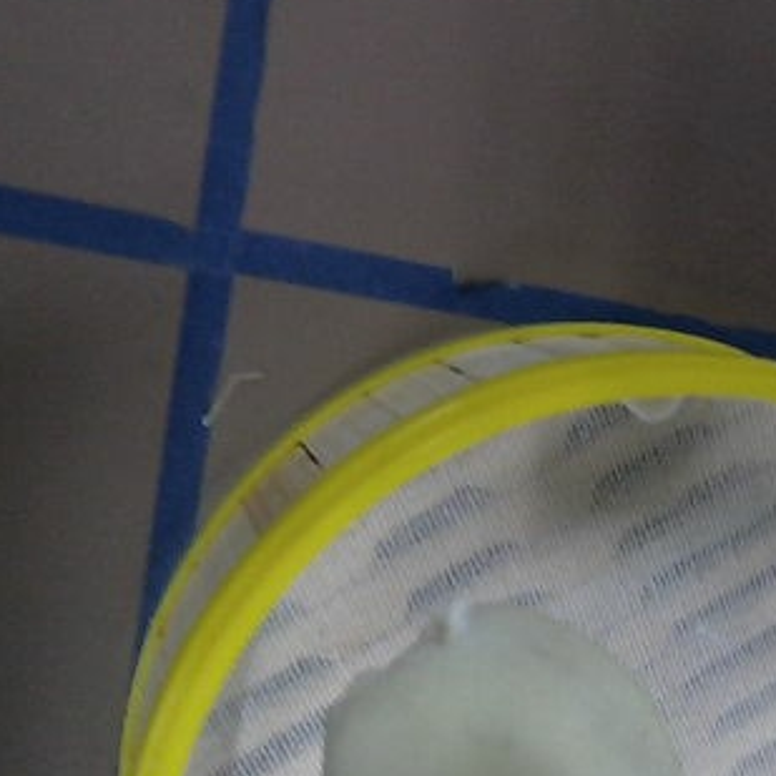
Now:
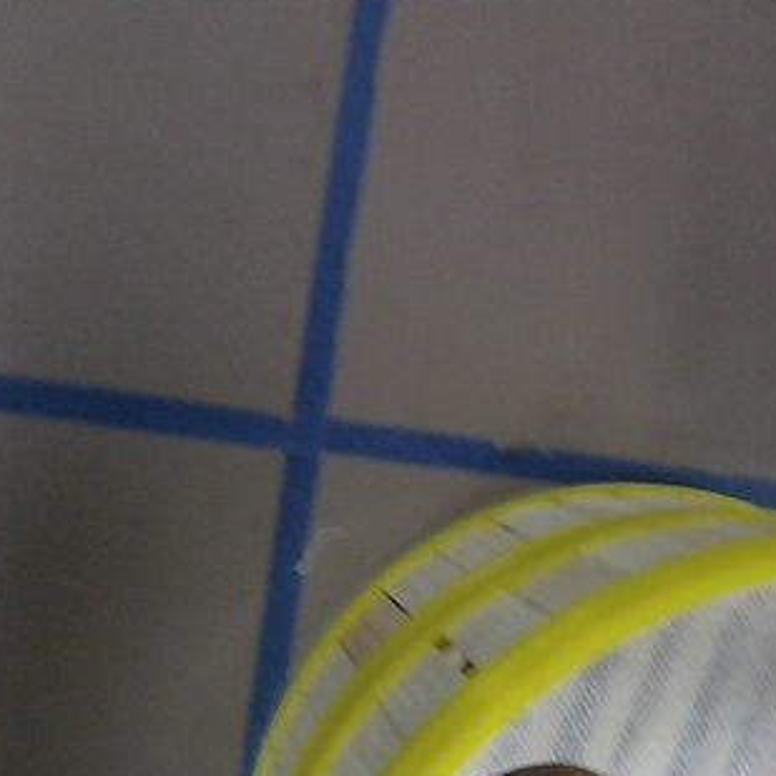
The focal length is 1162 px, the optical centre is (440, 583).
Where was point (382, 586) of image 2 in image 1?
[300, 436]
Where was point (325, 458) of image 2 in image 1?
[239, 281]
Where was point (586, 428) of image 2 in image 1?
[564, 259]
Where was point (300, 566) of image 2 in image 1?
[206, 415]
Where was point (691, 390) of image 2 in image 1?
[695, 218]
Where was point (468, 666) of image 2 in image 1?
moved
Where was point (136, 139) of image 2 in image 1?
out of view
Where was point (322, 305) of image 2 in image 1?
[238, 80]
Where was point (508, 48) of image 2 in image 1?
out of view
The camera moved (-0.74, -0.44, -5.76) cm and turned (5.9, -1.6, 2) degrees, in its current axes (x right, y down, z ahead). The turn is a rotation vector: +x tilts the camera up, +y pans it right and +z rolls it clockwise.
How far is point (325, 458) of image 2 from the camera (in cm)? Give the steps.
Match in image 1: (239, 281)
Lens distortion: small
Without the rotation = (239, 281) rotated by (-5.9, 1.6, -2) degrees = (268, 413)
Parallax in x = 268 - 325 = -57 px
Pixels from centre = 268 - 440 = -172 px
Depth = (focal length · move right - pixels from centre · move ahead) / parallax = (1162 · (-0.74) - (-172) · (-5.76)) / (-57) = (-859.88 - 990.72) / (-57) = -1850.6 / (-57) = 32.5 cm
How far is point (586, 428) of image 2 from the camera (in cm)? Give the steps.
Match in image 1: (564, 259)
Lens distortion: small
Without the rotation = (564, 259) rotated by (-5.9, 1.6, -2) degrees = (585, 379)
Parallax in y = 379 - 428 = -49 px
Pixels from centre = 379 - 583 = -204 px
Depth = (focal length · move down - pixels from centre · move ahead) / parallax = (1162 · (-0.44) - (-204) · (-5.76)) / (-49) = (-511.28 - 1175.04) / (-49) = -1686.32 / (-49) = 34.4 cm
